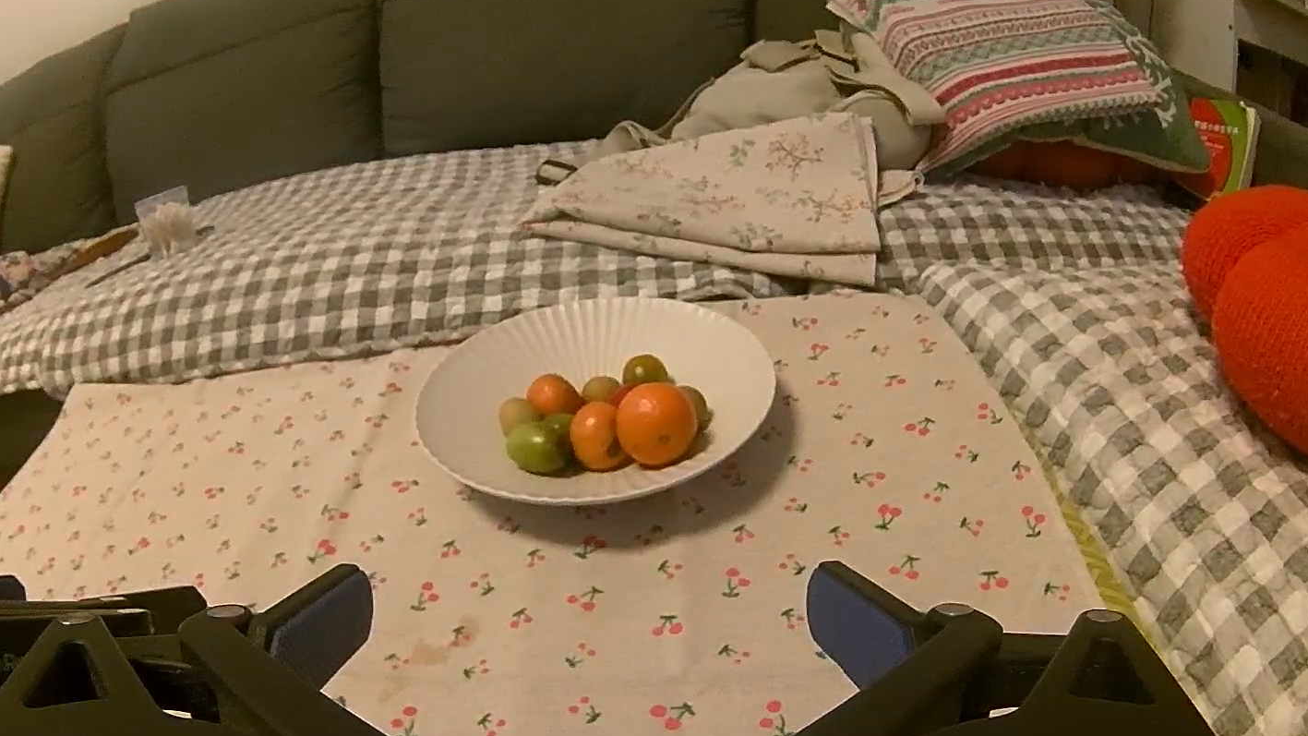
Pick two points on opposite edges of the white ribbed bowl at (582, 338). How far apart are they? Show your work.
Physical size ≈ 21.1 cm
Edges: (415, 410), (773, 392)
Size in pixels = sqrt((773 - 415)^2 + (410 - 392)^2) = 358 px
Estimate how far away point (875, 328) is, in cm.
45.3
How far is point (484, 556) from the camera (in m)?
0.354
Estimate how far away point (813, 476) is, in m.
0.366
